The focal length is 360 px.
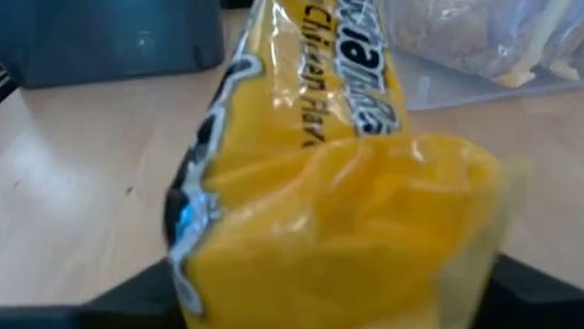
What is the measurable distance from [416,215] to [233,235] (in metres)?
0.03

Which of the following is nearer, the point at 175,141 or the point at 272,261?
the point at 272,261

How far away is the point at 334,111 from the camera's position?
2.89 inches

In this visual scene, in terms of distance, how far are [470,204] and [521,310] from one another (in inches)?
0.72

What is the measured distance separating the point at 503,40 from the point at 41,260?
266 mm

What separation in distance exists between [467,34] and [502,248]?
0.404ft

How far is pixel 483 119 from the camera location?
0.717 ft

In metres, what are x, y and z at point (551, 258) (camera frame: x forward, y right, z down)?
(0.142, 0.101, 0.037)

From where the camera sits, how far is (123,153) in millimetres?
210

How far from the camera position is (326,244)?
57mm

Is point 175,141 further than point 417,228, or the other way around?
point 175,141

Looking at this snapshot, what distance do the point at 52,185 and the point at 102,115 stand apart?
7.1cm

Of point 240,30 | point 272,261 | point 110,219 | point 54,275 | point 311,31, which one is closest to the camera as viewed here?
point 272,261

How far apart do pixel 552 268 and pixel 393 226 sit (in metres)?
0.12

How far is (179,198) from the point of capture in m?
0.06

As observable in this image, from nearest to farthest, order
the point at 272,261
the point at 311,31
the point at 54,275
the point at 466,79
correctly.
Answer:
the point at 272,261, the point at 311,31, the point at 54,275, the point at 466,79

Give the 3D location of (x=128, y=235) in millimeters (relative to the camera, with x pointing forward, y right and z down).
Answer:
(161, -75, 32)

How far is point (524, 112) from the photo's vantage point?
222mm

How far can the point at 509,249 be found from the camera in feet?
0.48

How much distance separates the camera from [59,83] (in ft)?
0.91

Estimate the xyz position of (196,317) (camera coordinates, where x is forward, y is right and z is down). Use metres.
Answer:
(0.059, -0.016, 0.026)

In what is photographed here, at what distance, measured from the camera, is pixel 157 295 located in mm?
62

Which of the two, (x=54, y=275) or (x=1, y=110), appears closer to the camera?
(x=54, y=275)
